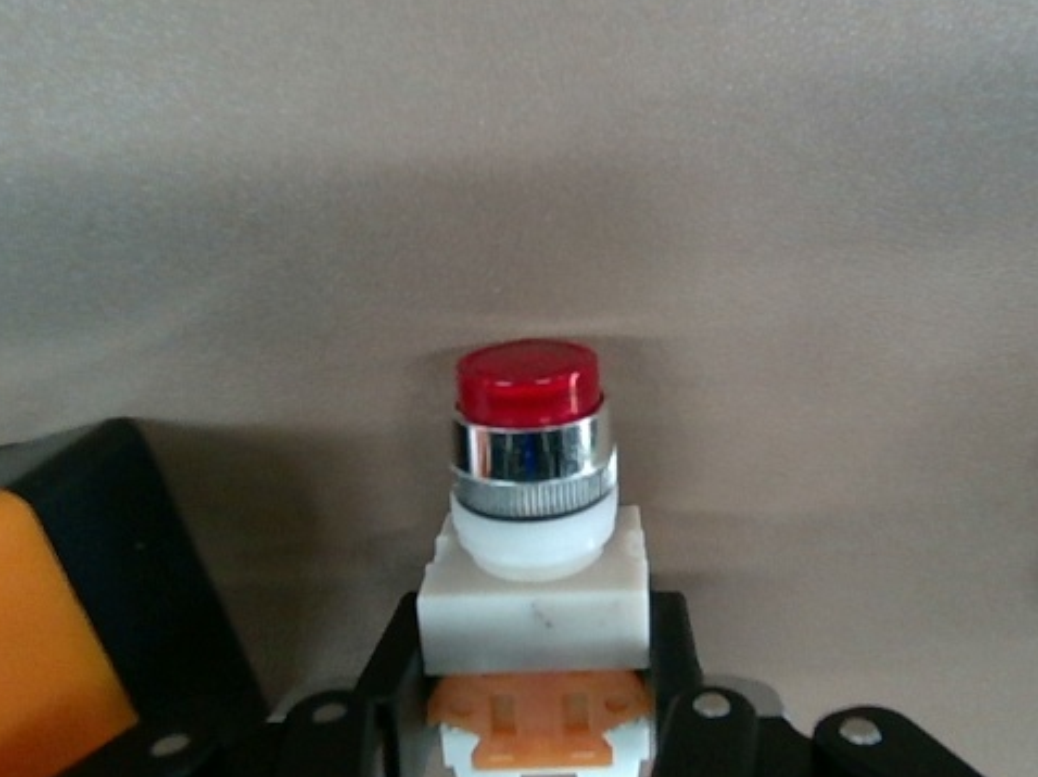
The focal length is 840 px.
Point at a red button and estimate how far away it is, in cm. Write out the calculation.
Position in the image: (535, 383)
Opposite edges: (459, 383), (598, 383)
Size in the image = 598 - 459 = 139 px
Real size ≈ 2.1 cm
Depth = focal length · real size / size in the image = 840 · 2.1 / 139 = 12.7 cm
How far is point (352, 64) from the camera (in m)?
0.137
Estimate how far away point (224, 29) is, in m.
0.135
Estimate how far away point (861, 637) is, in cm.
16.6
